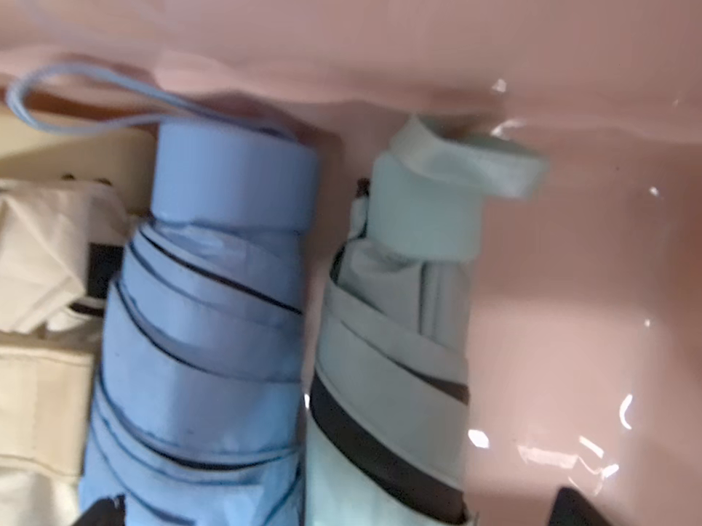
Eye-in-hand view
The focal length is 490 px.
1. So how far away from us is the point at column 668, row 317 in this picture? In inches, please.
about 6.9in
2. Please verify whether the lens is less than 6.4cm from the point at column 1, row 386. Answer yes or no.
no
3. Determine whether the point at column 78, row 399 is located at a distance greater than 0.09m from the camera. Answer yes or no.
yes
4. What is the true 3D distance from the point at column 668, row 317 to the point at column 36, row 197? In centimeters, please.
about 19.4cm
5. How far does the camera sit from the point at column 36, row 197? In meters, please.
about 0.105m
